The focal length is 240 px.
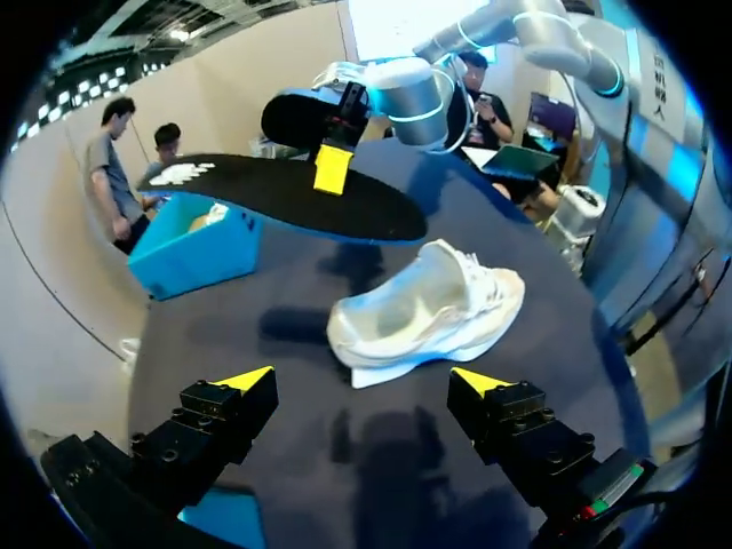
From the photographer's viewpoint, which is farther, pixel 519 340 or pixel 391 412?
pixel 519 340

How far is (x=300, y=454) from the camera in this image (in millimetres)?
240

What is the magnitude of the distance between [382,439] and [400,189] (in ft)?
1.866

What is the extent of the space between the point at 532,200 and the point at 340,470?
140.7 centimetres

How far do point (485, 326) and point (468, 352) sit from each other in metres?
0.044

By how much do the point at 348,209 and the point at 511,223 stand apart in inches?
18.68

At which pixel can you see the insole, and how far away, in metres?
[287, 196], 0.150 metres

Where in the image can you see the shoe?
(435, 308)

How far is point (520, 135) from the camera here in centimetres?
182.9

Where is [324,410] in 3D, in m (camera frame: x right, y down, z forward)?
(-0.052, 0.170, 0.280)

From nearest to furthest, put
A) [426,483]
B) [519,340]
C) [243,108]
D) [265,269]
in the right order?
[426,483] < [519,340] < [265,269] < [243,108]

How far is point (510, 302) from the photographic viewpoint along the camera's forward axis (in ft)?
0.928

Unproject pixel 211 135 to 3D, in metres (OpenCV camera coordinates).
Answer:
(-1.599, -1.511, 1.820)

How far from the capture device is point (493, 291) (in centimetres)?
26.3

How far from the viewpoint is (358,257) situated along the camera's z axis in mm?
454

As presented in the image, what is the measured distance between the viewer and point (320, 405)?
0.285 meters

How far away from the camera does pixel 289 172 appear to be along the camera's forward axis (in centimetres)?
16.6

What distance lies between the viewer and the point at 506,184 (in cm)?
104.3
